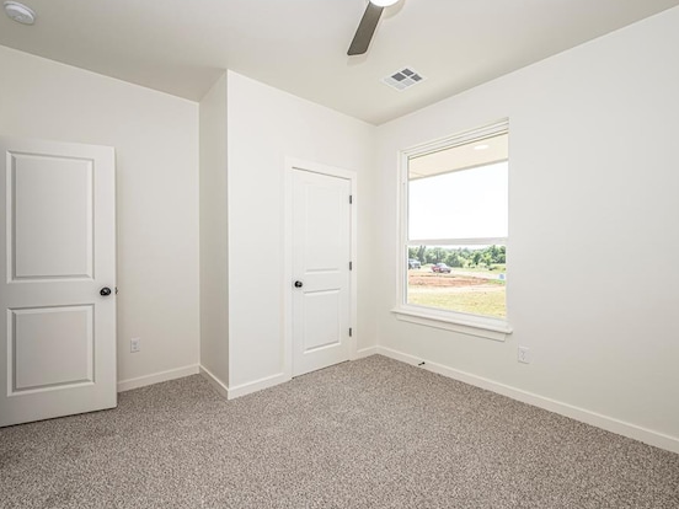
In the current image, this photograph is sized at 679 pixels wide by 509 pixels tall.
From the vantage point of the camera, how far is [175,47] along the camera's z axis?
2.44 metres

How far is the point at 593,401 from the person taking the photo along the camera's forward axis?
7.87 feet

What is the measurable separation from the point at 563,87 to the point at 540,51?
1.04 feet

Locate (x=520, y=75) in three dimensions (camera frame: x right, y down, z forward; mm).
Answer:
(1447, -1430, 2732)

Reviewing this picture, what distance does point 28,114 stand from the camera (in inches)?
99.9

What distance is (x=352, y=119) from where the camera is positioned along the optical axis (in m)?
3.75

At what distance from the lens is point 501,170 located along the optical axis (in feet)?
9.82

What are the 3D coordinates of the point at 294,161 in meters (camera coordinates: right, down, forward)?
(-0.42, -0.87, 3.21)

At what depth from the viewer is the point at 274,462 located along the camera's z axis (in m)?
1.95

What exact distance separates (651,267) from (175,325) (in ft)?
12.1

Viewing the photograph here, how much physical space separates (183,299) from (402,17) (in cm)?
290

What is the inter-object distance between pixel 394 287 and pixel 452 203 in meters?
1.10

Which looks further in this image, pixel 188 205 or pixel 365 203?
pixel 365 203

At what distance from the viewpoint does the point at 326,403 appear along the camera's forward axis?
8.86 ft

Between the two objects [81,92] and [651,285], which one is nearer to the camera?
[651,285]

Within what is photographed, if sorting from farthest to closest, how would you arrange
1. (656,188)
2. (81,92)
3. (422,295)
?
(422,295) > (81,92) > (656,188)

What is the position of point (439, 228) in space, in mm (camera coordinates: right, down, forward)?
(1014, -270, 3478)

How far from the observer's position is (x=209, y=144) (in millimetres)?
3091

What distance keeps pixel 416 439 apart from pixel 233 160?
8.08ft

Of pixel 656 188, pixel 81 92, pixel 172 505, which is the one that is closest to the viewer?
pixel 172 505

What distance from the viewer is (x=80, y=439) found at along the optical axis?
2.16 m

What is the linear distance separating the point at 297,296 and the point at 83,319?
5.46 ft

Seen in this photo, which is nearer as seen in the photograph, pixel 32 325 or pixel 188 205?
pixel 32 325
